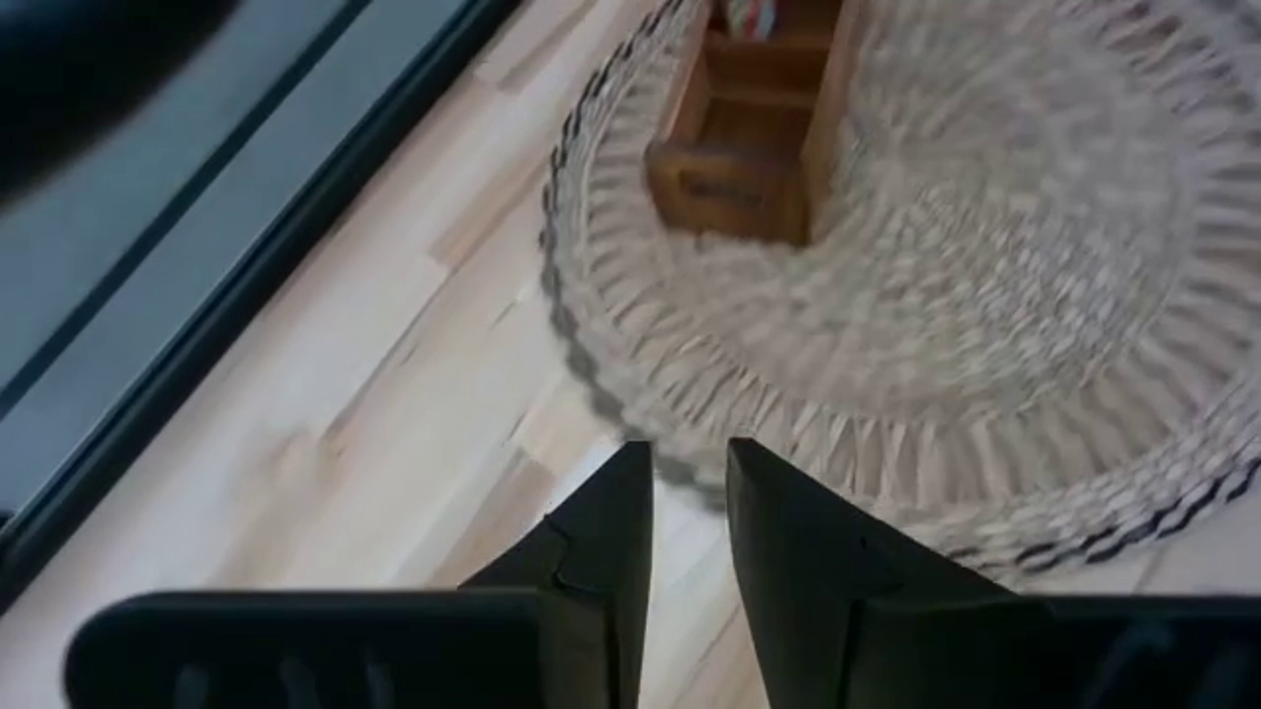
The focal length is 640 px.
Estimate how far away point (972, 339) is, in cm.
28.7
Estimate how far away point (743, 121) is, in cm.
34.0
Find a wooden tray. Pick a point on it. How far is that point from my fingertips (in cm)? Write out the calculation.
Where the fingertips would meet: at (693, 471), depth ≈ 11.0 cm
Wooden tray: at (737, 203), depth ≈ 29.5 cm
Forward = object depth - fingertip depth = 29.5 - 11.0 = 18.5 cm
Right of the fingertips ≈ 3.8 cm
Down from the fingertips ≈ -9.1 cm
Distance = √(forward² + right² + down²) = √(18.5² + 3.8² + (-9.1)²) = 21.0 cm
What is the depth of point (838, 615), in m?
0.061
